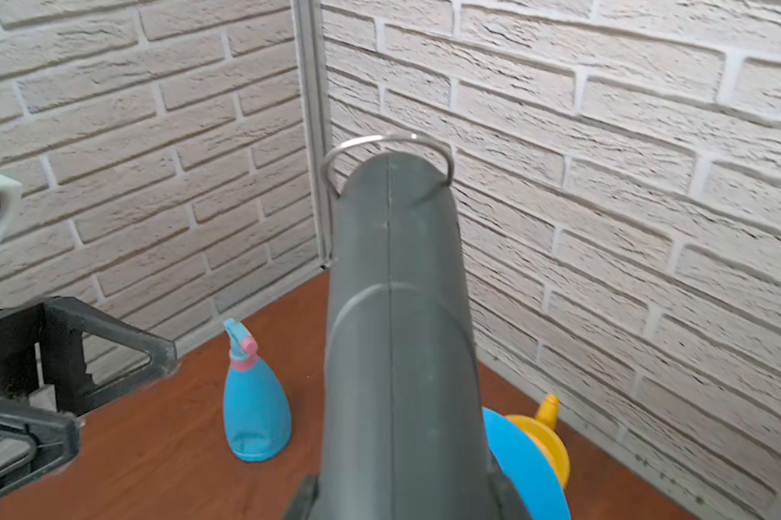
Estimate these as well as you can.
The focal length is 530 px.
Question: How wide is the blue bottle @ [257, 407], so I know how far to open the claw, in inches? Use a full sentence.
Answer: Measured across, the blue bottle @ [257, 407] comes to 2.8 in.

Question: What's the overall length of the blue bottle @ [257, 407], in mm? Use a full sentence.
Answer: Judging from the image, the blue bottle @ [257, 407] is about 150 mm long.

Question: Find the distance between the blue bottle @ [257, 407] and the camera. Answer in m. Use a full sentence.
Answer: The estimated depth of the blue bottle @ [257, 407] from the camera is 0.653 m.

